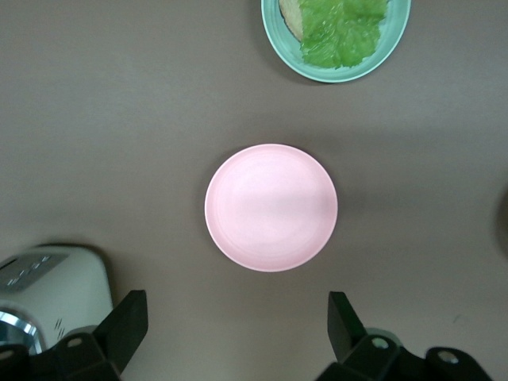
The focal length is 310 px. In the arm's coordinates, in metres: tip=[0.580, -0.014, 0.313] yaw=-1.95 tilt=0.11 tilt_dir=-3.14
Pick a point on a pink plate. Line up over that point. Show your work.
Pink plate: at (271, 202)
Where the gripper would land: (240, 194)
Offset right in the picture: about 0.046 m
Offset up in the picture: about -0.014 m
Picture right, in the arm's axes = (cos(yaw), sin(yaw)) = (cos(-1.95), sin(-1.95)) = (-0.370, -0.929)
Picture up, in the arm's axes = (-sin(yaw), cos(yaw)) = (0.929, -0.370)
Move = offset right * picture right + offset up * picture up = 0.046 * (-0.370, -0.929) + (-0.014) * (0.929, -0.370) = (-0.030, -0.038) m
Goal = tip + move = (0.580, -0.014) + (-0.030, -0.038) = (0.550, -0.052) m
Distance to move = sqrt((-0.030)^2 + (-0.038)^2) = 0.048 m
Lined up before moving (within 0.02 m)? 0.048 >= 0.02, so no
